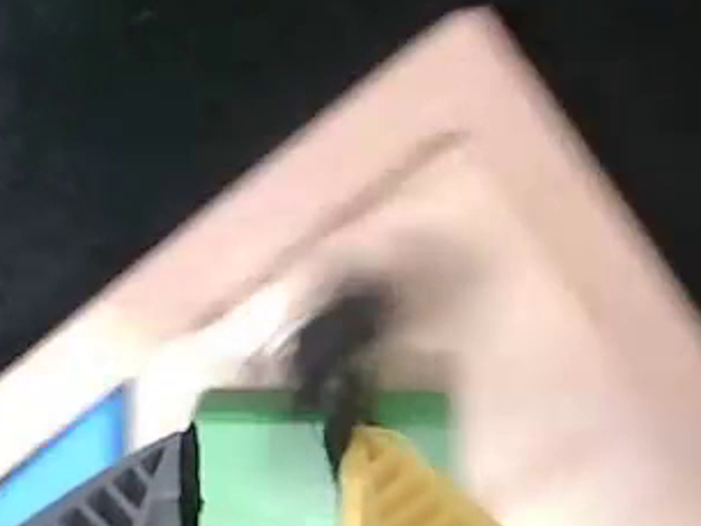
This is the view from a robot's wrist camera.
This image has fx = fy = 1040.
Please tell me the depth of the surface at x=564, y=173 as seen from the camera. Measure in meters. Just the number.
0.117
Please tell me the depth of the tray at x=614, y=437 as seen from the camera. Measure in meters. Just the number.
0.131
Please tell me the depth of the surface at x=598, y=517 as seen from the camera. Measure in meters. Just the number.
0.134
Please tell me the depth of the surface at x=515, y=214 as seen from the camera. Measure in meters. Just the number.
0.122
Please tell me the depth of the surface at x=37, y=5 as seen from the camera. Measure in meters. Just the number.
0.118
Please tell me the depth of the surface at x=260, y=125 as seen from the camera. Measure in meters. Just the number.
0.122
